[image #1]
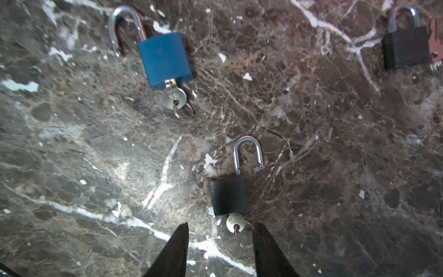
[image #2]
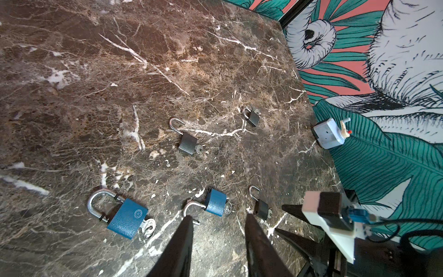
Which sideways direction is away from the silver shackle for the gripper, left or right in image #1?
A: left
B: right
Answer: A
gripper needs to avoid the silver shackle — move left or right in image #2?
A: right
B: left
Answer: A
